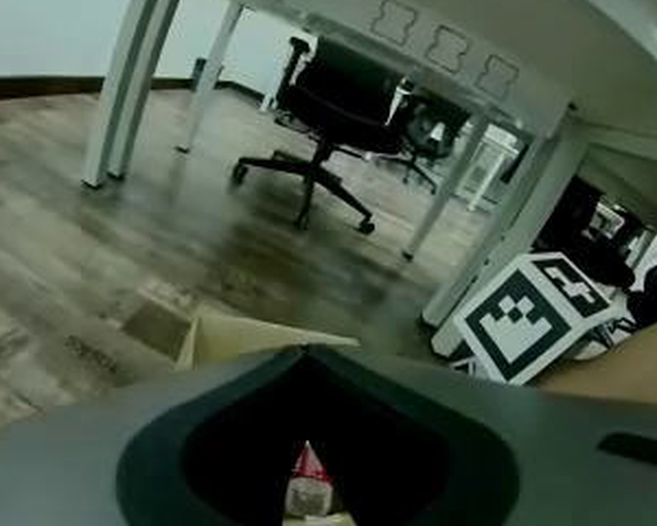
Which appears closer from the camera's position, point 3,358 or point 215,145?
point 3,358

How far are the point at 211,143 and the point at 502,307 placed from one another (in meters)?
1.613

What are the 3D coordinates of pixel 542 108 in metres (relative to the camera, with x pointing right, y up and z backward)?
(0.423, 0.279, -0.546)

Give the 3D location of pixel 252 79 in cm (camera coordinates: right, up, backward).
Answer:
(-77.5, 188.9, -304.1)

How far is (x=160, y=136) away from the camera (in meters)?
1.295

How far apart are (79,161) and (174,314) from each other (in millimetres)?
652

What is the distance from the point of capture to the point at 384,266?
1301mm

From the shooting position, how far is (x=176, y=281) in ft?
2.313

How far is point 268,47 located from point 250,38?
0.205 m

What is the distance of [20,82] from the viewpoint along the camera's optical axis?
881 mm

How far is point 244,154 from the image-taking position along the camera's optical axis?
1.615 m

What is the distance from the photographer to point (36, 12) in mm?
757

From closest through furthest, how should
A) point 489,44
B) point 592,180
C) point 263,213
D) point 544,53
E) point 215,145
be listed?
1. point 544,53
2. point 489,44
3. point 592,180
4. point 263,213
5. point 215,145

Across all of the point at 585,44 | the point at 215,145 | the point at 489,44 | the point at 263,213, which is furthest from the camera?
the point at 215,145

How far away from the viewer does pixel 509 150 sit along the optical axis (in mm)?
3150

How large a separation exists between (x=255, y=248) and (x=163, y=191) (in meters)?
0.354

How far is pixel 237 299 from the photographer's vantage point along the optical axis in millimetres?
765

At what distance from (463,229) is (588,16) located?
7.572ft

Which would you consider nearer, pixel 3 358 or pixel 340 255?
pixel 3 358

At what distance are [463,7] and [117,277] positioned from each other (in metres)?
0.809

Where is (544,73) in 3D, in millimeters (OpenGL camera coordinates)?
(412, 330, -500)

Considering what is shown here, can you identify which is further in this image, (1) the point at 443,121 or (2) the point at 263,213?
(1) the point at 443,121

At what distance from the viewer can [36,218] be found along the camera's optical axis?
590 mm
